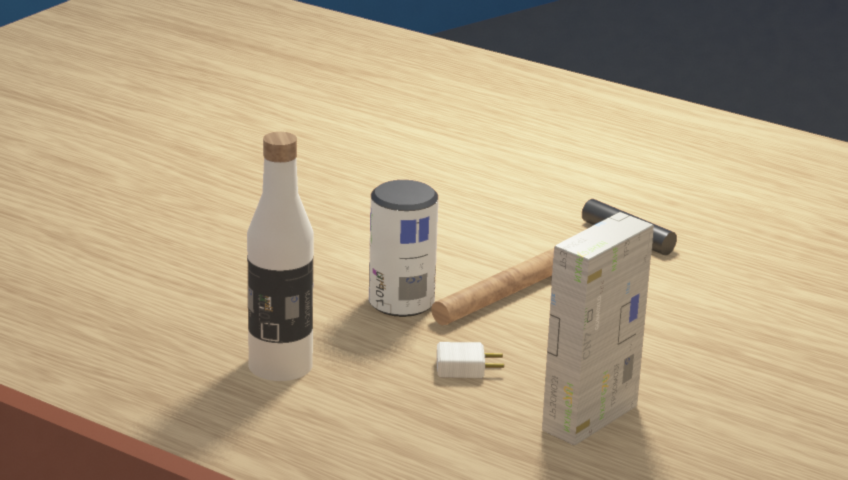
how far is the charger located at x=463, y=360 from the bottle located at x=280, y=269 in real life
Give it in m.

0.19 m or so.

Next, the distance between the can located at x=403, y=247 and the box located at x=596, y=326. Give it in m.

0.27 m or so.

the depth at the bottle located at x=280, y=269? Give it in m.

It's about 1.76 m away.

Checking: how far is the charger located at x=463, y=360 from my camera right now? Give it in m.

Roughly 1.82 m from the viewpoint.

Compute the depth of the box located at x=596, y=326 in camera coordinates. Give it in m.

Maybe 1.69 m.

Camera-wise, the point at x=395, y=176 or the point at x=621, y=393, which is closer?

The point at x=621, y=393 is closer to the camera.

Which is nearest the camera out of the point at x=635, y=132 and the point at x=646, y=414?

Should be the point at x=646, y=414.

